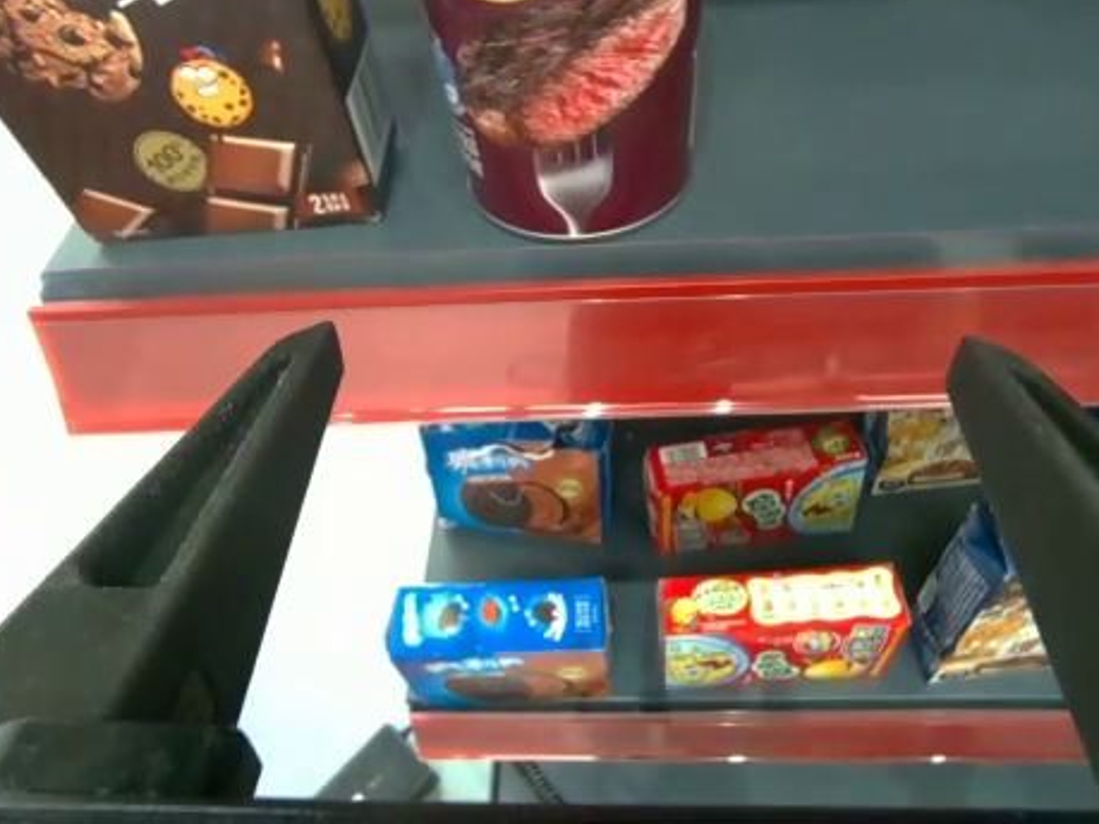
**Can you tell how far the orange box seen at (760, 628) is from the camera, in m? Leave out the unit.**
0.477

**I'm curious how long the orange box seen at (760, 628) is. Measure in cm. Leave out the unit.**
14.8

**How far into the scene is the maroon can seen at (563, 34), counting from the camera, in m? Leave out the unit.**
0.170

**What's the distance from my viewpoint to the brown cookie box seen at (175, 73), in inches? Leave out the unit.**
7.4

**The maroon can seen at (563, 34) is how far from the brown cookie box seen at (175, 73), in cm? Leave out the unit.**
9.5

